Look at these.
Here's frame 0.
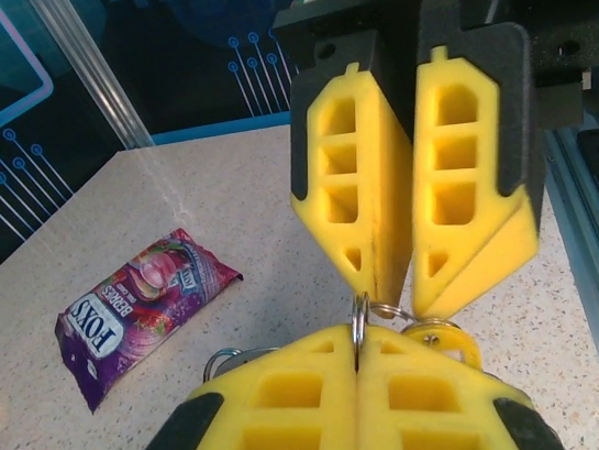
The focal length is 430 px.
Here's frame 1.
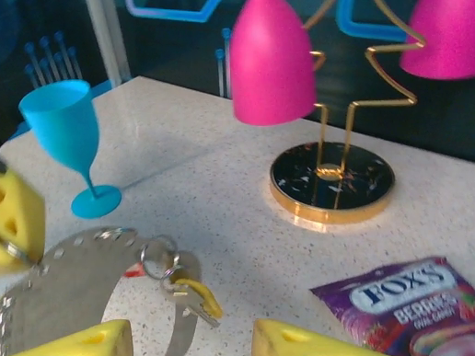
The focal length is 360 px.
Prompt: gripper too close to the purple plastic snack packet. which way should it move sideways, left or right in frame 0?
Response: right

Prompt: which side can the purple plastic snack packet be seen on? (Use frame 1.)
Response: right

